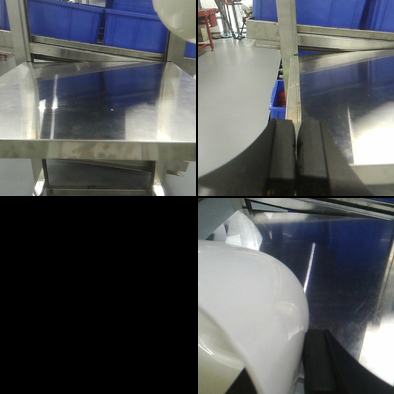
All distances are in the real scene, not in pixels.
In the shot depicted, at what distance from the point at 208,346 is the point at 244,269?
0.407 feet

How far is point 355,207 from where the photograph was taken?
2.055 feet

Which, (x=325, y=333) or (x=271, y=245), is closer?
(x=325, y=333)

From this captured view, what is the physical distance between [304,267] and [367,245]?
0.18 meters

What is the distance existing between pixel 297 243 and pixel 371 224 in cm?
21.9

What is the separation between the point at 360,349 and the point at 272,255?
333mm

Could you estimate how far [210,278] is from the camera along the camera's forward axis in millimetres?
77

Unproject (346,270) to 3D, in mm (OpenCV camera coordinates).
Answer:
(116, -59, 464)

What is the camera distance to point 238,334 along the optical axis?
6.9 cm

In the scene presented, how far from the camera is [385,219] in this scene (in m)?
0.59

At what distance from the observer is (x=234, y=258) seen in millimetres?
96

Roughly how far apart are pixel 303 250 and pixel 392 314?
274 mm

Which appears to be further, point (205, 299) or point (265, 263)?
point (265, 263)

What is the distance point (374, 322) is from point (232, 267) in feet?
1.07

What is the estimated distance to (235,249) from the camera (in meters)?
0.11

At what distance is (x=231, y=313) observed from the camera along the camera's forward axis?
0.07 metres

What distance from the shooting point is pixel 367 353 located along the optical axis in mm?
326

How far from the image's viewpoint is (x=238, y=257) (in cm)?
9.9

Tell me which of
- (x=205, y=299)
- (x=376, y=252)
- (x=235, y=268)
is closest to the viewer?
(x=205, y=299)

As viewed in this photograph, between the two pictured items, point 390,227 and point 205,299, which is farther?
point 390,227

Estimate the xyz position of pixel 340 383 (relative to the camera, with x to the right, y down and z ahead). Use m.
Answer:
(0.017, 0.033, 0.078)

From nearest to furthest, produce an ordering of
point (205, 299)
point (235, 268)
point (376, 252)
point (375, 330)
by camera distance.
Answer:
1. point (205, 299)
2. point (235, 268)
3. point (375, 330)
4. point (376, 252)

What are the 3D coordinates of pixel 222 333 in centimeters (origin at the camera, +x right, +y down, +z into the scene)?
(-2.4, 1.2, 6.6)
